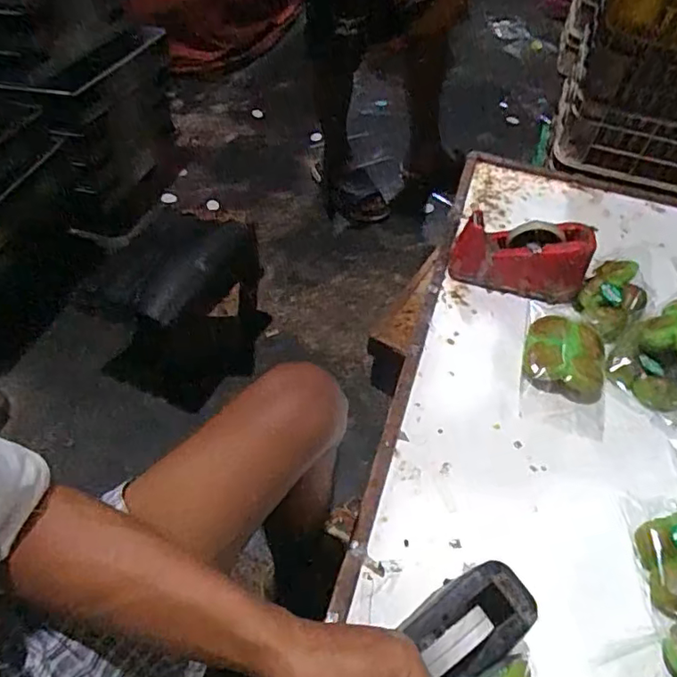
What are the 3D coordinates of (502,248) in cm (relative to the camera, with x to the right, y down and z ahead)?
(24.7, -13.4, 82.5)

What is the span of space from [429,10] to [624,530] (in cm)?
101.8

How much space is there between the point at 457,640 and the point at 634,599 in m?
0.257

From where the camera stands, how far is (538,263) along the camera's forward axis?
32.35 inches

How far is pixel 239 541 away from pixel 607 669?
406 millimetres

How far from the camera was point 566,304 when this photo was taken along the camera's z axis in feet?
2.759

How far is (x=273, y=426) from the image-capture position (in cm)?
47.7

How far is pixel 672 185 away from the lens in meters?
1.057

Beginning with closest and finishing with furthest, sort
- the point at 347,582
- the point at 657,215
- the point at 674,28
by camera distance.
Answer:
1. the point at 347,582
2. the point at 674,28
3. the point at 657,215

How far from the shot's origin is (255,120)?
1602 millimetres

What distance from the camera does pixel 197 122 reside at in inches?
62.96

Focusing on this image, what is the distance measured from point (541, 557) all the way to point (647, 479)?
0.173 metres

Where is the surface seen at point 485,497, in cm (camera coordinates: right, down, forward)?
(18.1, 19.6, 67.8)

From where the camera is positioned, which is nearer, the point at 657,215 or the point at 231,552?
the point at 231,552

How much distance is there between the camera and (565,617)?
1.960 feet

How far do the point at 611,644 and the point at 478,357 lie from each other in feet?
1.224

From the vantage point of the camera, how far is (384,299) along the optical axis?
1184 mm

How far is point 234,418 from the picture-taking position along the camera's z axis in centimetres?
47.6

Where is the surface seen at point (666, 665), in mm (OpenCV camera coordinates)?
(337, 336, 564)

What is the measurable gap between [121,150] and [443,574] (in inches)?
41.64

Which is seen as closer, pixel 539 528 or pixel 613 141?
pixel 539 528

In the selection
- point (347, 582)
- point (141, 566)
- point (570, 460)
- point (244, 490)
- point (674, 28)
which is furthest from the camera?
point (674, 28)

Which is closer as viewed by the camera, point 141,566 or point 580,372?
point 141,566
